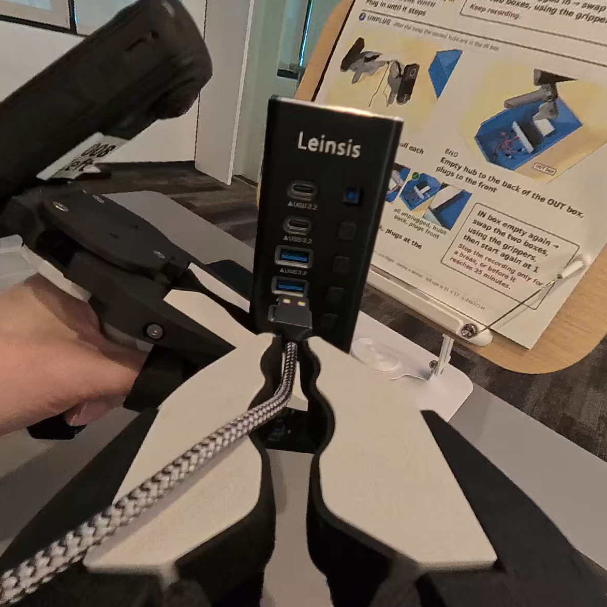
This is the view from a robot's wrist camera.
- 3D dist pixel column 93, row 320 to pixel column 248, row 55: 146.1 inches.
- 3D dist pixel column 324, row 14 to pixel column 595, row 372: 152.2 inches.
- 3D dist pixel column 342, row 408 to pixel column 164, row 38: 5.5 inches.
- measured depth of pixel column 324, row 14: 168.4 inches.
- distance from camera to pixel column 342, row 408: 3.7 inches.
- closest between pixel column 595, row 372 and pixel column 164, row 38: Pixel column 164, row 38.
